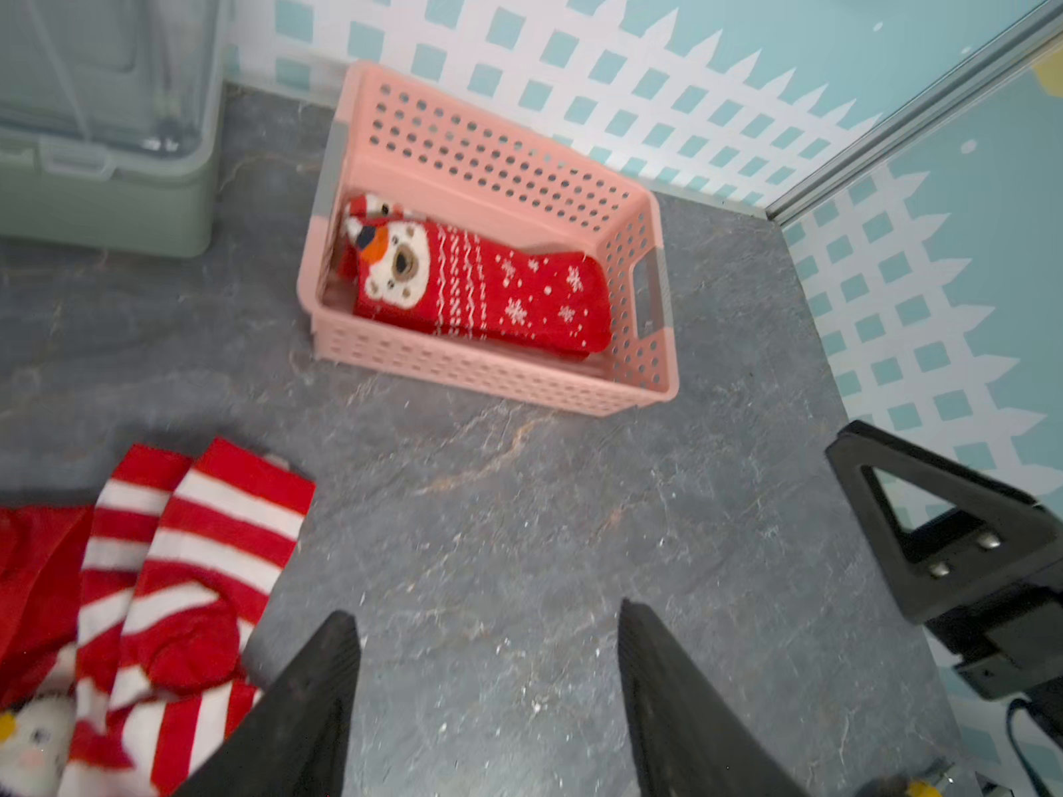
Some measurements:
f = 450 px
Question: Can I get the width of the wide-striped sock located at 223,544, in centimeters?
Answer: Roughly 7.1cm.

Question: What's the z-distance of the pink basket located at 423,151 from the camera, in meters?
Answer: Around 0.400m.

